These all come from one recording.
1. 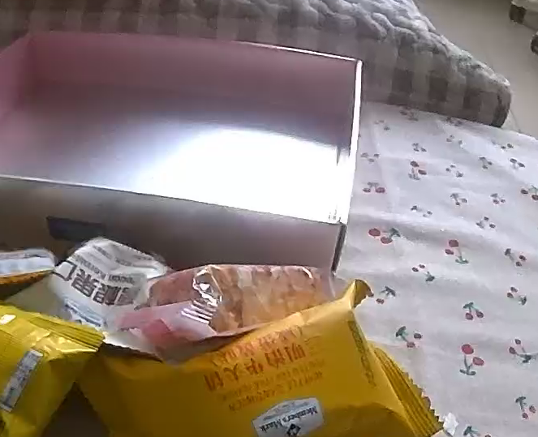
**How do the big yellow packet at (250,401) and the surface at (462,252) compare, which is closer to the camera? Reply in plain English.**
It's the big yellow packet at (250,401).

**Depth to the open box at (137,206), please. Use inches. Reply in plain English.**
Roughly 10.7 inches from the viewpoint.

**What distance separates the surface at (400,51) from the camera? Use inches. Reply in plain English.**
18.1 inches.

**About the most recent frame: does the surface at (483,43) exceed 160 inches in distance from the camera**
No

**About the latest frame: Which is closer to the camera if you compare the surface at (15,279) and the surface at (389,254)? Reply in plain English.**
The surface at (15,279) is the nearer one.

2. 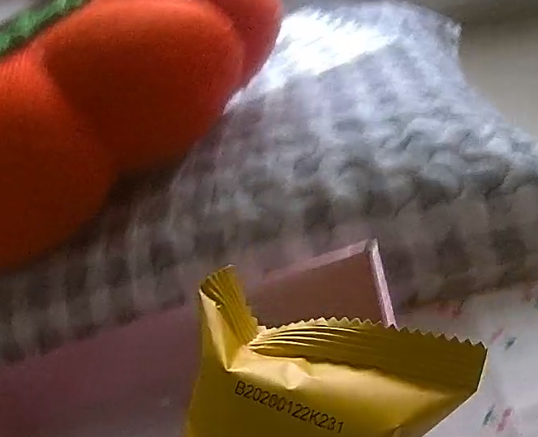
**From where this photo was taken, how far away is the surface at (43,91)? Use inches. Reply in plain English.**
Close to 13.0 inches.

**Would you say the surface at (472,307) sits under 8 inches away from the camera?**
No

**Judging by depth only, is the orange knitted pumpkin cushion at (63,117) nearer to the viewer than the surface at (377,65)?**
Yes

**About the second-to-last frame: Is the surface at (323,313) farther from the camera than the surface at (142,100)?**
No

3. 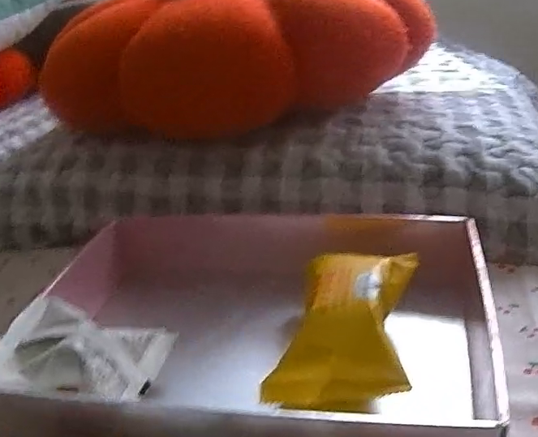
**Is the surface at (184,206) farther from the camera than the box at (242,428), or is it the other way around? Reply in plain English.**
The surface at (184,206) is the farther one.

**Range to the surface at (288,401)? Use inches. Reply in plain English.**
Depth: 11.0 inches.

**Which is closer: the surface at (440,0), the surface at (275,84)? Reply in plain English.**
I'd say the surface at (275,84).

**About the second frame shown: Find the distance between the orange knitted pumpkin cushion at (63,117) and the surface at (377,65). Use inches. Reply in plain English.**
~10.1 inches

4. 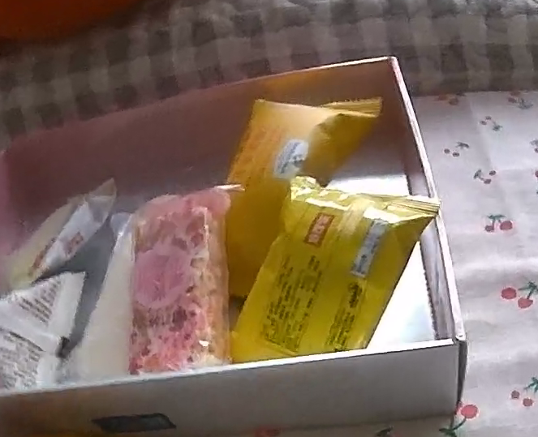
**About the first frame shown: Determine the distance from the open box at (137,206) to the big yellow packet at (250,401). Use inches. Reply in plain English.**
Straight line: 4.6 inches.

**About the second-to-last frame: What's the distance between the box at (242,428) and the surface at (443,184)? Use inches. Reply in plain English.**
10.5 inches or so.

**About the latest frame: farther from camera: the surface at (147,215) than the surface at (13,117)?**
No

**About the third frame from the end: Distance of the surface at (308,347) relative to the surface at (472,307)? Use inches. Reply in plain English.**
My estimate is 8.1 inches.

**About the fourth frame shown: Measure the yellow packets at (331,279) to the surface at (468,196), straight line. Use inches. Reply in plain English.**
The distance is about 4.5 inches.

